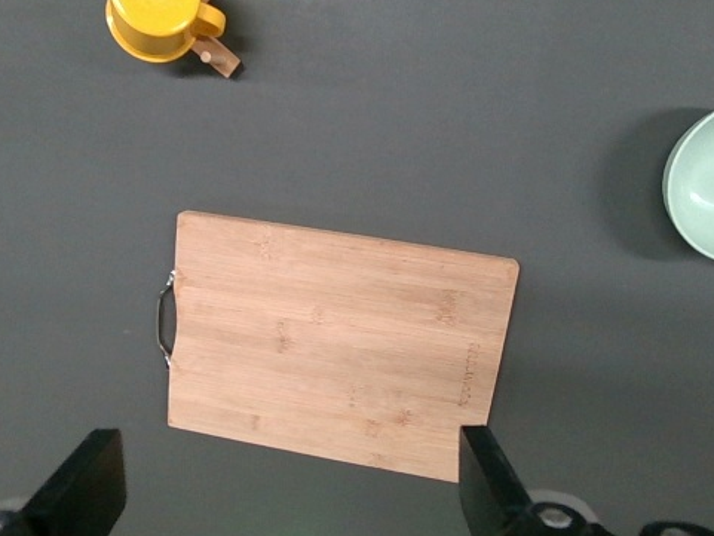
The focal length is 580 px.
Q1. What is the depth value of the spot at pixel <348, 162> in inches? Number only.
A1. 21.3

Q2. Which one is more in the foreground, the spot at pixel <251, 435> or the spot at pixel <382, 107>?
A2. spot at pixel <382, 107>

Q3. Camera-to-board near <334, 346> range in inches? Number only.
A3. 22.6

